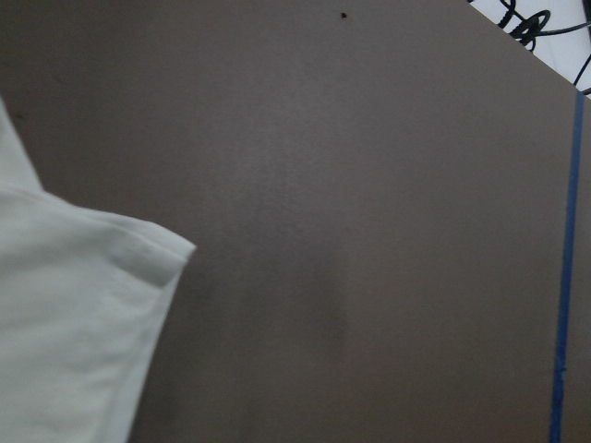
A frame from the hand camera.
Please estimate how far the surface at (532,337) lies from the surface at (126,401).
23.8 centimetres.

Which is nearer in depth, the surface at (560,270) or the surface at (95,60)?
The surface at (95,60).

Determine whether the surface at (43,159) or the surface at (529,389) is closer to the camera.
The surface at (43,159).

